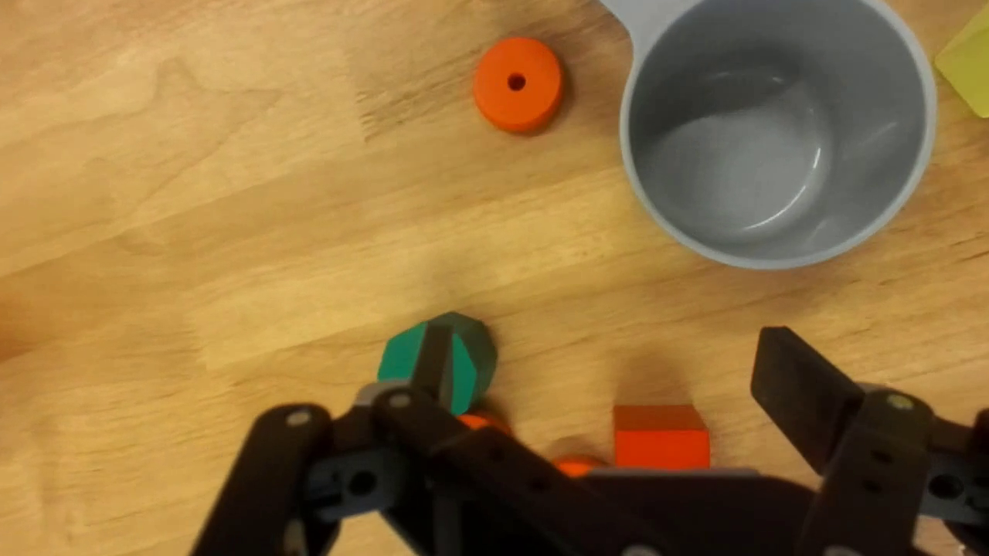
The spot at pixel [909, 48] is 62 mm above the table.
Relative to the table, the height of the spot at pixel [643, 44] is 59 mm.
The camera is 238 mm above the table.
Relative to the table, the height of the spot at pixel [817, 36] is 41 mm.
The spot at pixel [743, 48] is 26 mm above the table.
